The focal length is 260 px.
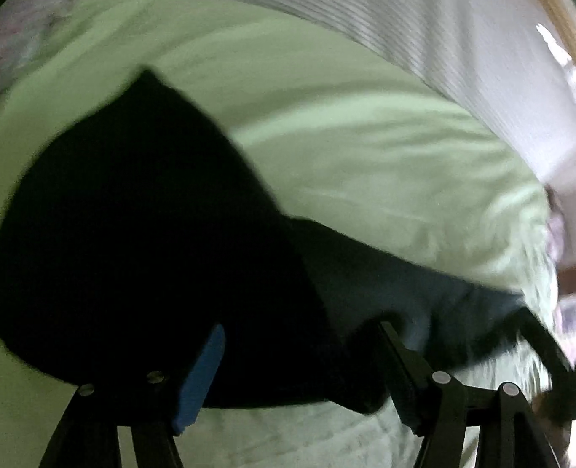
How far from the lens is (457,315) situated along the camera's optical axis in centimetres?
27.3

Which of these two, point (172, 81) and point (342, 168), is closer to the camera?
point (172, 81)

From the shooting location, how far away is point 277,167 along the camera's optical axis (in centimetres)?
24.2

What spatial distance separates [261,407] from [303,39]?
16.20 inches

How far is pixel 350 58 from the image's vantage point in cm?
29.9

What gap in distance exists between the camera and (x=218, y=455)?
148 millimetres

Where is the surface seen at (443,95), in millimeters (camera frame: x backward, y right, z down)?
(-392, 299, -283)

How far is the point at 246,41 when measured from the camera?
24.2 cm

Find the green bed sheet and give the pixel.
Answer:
(345, 142)

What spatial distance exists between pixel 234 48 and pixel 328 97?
126mm

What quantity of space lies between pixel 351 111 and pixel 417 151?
0.125 meters

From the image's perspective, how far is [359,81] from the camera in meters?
0.297

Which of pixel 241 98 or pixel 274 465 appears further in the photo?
pixel 241 98

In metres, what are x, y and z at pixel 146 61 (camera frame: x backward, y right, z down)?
(-0.199, -0.150, -0.187)

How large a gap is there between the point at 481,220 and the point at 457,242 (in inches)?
4.16

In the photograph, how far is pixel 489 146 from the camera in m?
0.430

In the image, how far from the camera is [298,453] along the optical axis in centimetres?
17.5

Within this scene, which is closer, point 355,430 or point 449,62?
point 355,430

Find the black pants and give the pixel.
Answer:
(148, 248)
